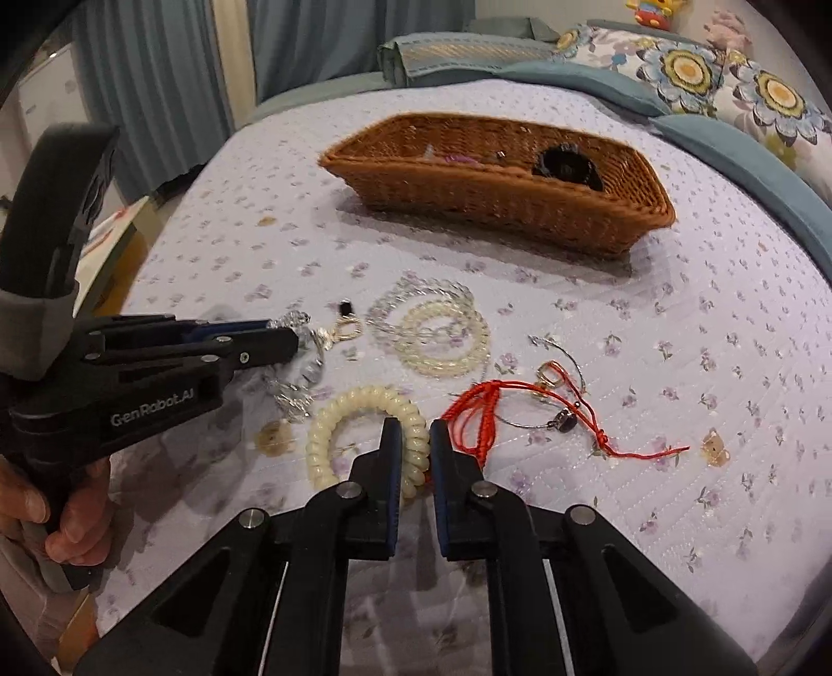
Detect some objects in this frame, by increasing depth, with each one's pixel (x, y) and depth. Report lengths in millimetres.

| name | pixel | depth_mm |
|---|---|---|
| silver bangle bracelet | [565, 420] | 134 |
| red string bracelet | [483, 398] | 144 |
| brown wicker basket | [474, 168] | 186 |
| gold ring | [353, 320] | 186 |
| black hair clip | [564, 162] | 230 |

